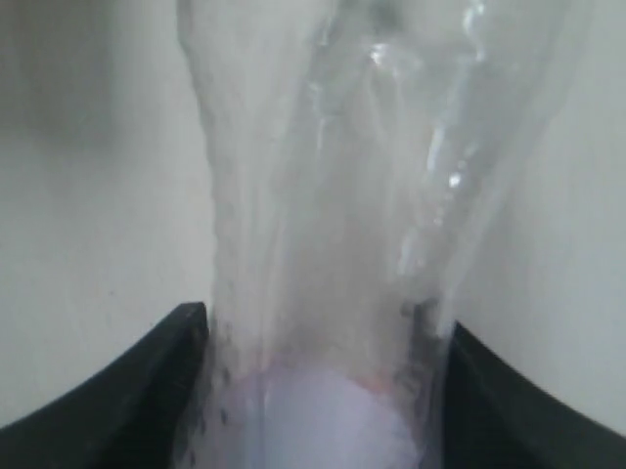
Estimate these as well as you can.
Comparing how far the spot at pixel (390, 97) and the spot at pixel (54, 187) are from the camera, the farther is the spot at pixel (54, 187).
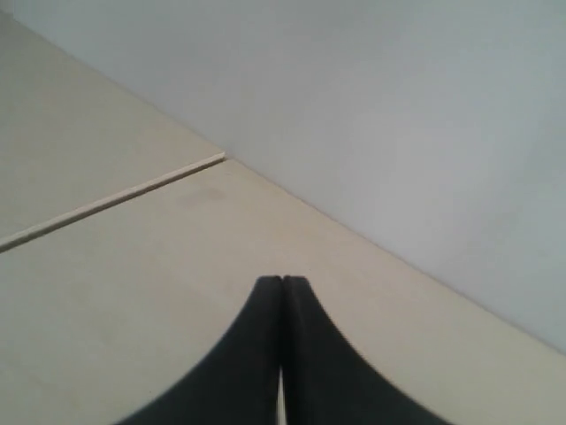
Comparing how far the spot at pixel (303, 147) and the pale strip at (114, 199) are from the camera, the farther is the spot at pixel (303, 147).
